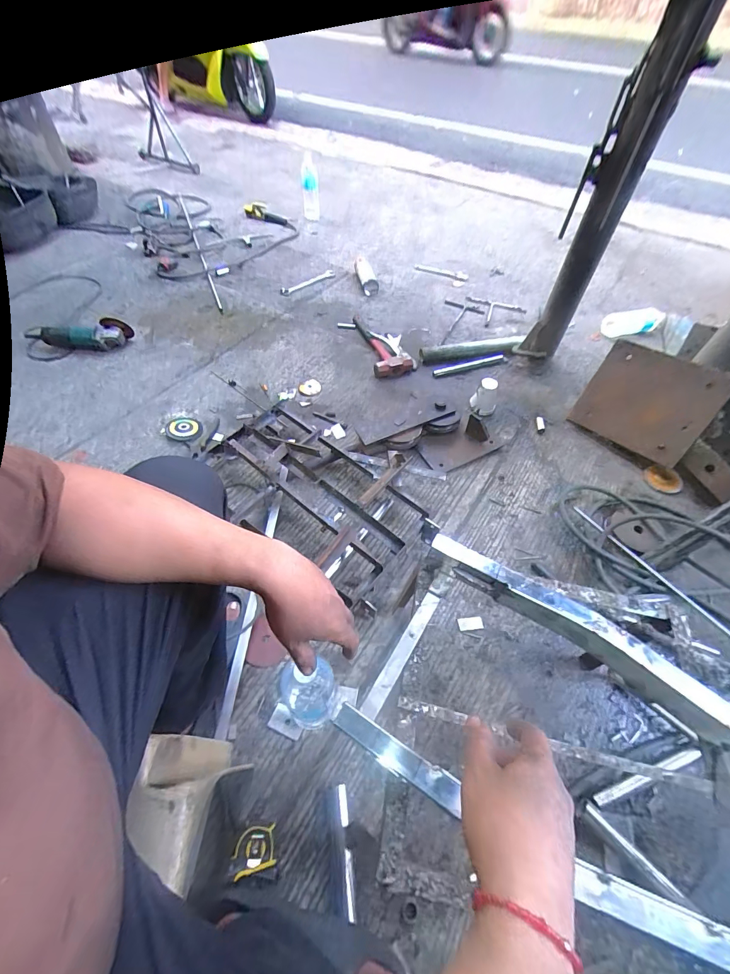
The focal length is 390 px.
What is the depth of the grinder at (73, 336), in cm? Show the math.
Opposite edges: (25, 334), (134, 334)
Real size ≈ 36.9 cm
Size in pixels = 134 - 25 = 109 px
Depth = focal length · real size / size in pixels = 390 · 36.9 / 109 = 132.0 cm
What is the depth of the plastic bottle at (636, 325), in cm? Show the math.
Opposite edges: (599, 328), (665, 317)
Real size ≈ 25.8 cm
Size in pixels = √((665 - 599)² + (328 - 317)²) = 67 px
Depth = focal length · real size / size in pixels = 390 · 25.8 / 67 = 150.2 cm
